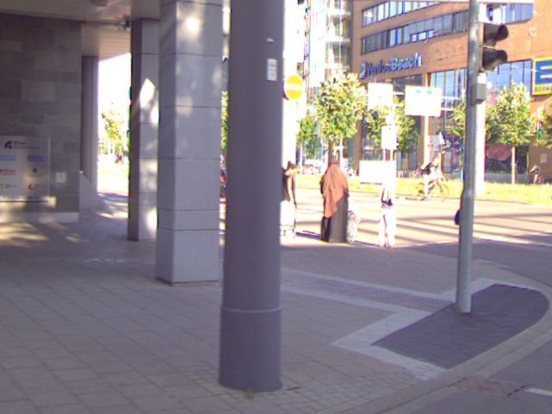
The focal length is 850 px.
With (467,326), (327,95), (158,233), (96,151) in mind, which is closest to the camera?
(467,326)

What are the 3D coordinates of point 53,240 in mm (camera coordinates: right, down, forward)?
(-3641, 531, 13868)

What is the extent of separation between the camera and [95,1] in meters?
13.5

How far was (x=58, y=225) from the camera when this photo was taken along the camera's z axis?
56.0 ft

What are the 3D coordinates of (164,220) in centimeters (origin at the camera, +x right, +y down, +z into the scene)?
(-135, 15, 1032)

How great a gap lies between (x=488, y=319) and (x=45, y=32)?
1283cm

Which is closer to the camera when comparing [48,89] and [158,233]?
[158,233]

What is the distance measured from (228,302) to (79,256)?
6.46 meters

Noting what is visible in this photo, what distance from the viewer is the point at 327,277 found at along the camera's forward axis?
1139 cm

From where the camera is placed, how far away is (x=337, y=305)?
9.30 meters

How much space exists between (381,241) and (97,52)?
10.8 metres

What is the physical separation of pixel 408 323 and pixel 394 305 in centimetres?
104

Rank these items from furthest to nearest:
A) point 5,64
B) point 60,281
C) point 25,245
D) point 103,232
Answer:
1. point 5,64
2. point 103,232
3. point 25,245
4. point 60,281

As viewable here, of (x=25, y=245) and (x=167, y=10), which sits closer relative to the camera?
(x=167, y=10)

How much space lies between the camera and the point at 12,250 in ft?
40.1

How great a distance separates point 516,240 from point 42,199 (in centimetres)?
1040

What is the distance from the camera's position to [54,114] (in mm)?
18667

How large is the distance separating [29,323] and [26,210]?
11.5 metres

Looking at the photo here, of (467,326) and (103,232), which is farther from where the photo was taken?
(103,232)

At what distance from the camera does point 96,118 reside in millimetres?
24559

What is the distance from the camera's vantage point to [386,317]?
8.80 m

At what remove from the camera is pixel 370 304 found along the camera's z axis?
31.2 ft

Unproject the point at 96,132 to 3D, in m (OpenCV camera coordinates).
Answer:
(-5.21, -2.09, 24.57)
